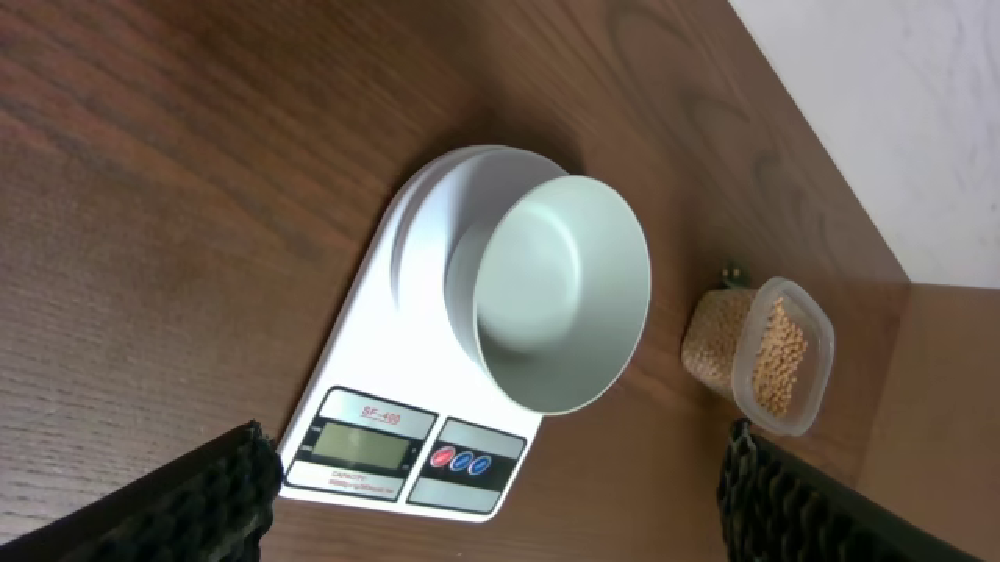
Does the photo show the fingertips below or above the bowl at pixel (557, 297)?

Below.

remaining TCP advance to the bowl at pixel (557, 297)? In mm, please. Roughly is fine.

200 millimeters.

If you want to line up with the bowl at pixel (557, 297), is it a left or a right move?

Right.

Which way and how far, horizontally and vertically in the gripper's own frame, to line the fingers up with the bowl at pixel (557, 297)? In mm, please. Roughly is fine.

Right by 32 millimeters, then down by 71 millimeters.

